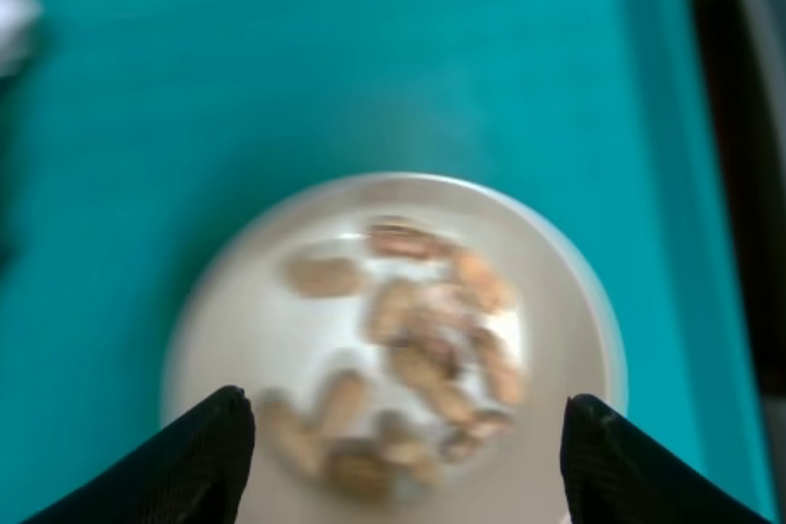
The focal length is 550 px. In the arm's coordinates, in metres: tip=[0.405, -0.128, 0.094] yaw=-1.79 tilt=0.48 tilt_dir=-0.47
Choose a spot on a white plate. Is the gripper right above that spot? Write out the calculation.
White plate: at (262, 340)
Spot straight below the gripper: (371, 324)
Error right in the picture ≈ -0.036 m
Error up in the picture ≈ -0.005 m
Picture right, in the arm's axes = (cos(yaw), sin(yaw)) = (cos(-1.79), sin(-1.79)) = (-0.217, -0.976)
Picture up, in the arm's axes = (-sin(yaw), cos(yaw)) = (0.976, -0.217)
Move = error right × picture right + error up × picture up = -0.036 × (-0.217, -0.976) + (-0.005) × (0.976, -0.217) = (0.003, 0.036) m
Goal = tip + move = (0.405, -0.128) + (0.003, 0.036) = (0.408, -0.092) m
Length of the move = √(0.003² + 0.036²) = 0.036 m
Lined up (within 0.02 m)? 0.036 ≥ 0.02, so no
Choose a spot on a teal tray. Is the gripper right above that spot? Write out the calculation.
Teal tray: at (284, 50)
Spot straight below the gripper: (371, 324)
Error right in the picture ≈ -0.030 m
Error up in the picture ≈ 0.094 m
Picture right, in the arm's axes = (cos(yaw), sin(yaw)) = (cos(-1.79), sin(-1.79)) = (-0.217, -0.976)
Picture up, in the arm's axes = (-sin(yaw), cos(yaw)) = (0.976, -0.217)
Move = error right × picture right + error up × picture up = -0.030 × (-0.217, -0.976) + 0.094 × (0.976, -0.217) = (0.098, 0.009) m
Goal = tip + move = (0.405, -0.128) + (0.098, 0.009) = (0.503, -0.119) m
Length of the move = √(0.098² + 0.009²) = 0.098 m
Lined up (within 0.02 m)? 0.098 ≥ 0.02, so no
